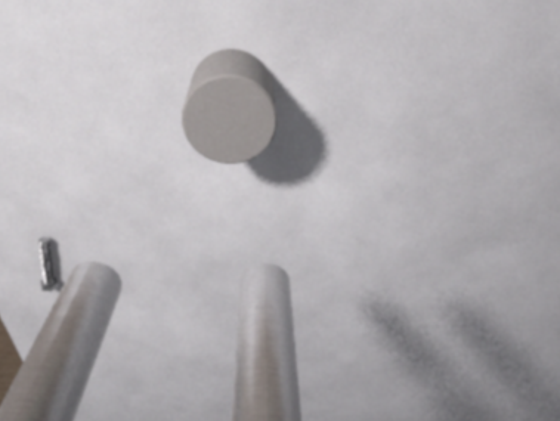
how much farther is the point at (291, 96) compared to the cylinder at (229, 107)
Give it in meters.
Around 0.039 m
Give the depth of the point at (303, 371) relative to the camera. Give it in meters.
Around 0.343 m
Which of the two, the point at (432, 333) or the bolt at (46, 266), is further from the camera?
The point at (432, 333)
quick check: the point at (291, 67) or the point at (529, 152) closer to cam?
The point at (291, 67)
